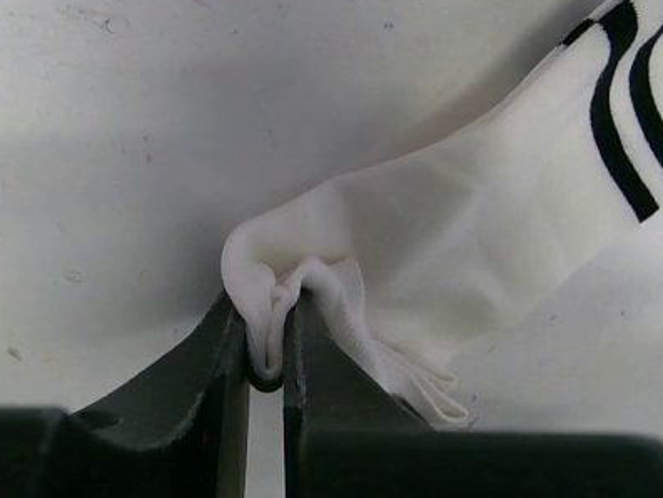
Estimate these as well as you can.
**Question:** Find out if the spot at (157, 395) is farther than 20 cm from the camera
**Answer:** nope

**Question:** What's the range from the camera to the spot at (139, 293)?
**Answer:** The camera is 14.5 cm from the spot at (139, 293).

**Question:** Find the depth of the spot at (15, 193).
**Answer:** Maybe 12.0 cm.

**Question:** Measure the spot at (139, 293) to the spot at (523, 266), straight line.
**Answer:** They're about 10.0 cm apart.

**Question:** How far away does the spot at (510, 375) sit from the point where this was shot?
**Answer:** I'd estimate 21.7 cm.

